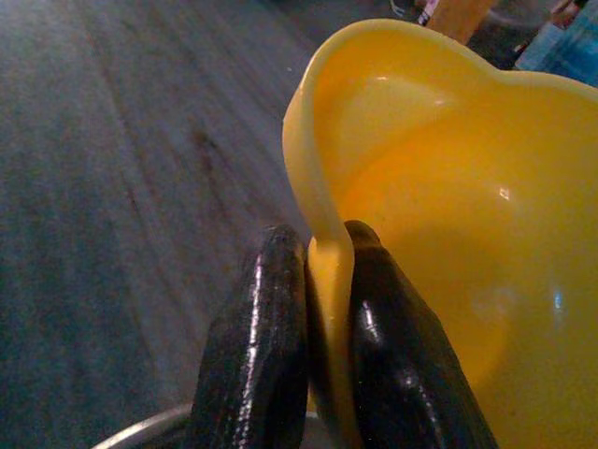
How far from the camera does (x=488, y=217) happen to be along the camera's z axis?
0.13m

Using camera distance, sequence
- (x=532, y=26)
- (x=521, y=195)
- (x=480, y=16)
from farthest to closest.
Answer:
(x=532, y=26), (x=480, y=16), (x=521, y=195)

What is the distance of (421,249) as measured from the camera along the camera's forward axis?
0.13 metres

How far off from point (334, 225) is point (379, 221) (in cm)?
6.1

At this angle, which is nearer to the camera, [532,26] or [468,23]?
[468,23]

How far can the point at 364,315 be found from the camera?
0.06m

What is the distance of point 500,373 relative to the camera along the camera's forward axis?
0.13 m

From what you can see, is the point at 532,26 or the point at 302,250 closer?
the point at 302,250

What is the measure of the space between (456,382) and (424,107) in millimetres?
86

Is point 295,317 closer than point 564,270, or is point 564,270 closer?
point 295,317

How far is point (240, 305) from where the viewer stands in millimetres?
63

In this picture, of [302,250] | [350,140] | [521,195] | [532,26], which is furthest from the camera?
[532,26]

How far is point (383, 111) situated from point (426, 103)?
15mm

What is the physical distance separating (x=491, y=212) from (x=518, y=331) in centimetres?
4.2

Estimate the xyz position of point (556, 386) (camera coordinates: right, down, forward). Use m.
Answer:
(0.084, 0.055, 0.123)

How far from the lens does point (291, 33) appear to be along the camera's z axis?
0.28 metres

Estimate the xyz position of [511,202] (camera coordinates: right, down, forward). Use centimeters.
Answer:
(7.5, -0.6, 13.4)

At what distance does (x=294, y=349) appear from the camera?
0.187 ft

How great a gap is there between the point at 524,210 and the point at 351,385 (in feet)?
0.34

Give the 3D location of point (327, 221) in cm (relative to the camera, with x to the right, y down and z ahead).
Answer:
(0.5, 0.0, 6.9)

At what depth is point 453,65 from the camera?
0.350ft

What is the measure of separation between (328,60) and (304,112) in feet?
0.06

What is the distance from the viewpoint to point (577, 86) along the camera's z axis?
0.11m
